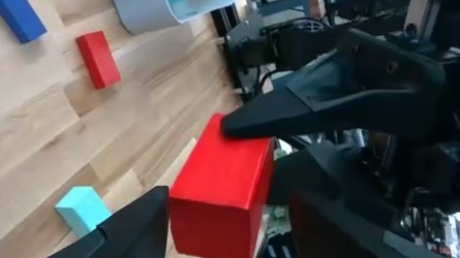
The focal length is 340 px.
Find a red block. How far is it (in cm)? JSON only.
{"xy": [219, 189], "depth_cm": 11.9}
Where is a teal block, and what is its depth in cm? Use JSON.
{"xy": [82, 208], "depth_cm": 32.9}
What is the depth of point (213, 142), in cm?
14.2
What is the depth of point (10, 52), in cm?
31.0
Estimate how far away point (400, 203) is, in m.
0.169
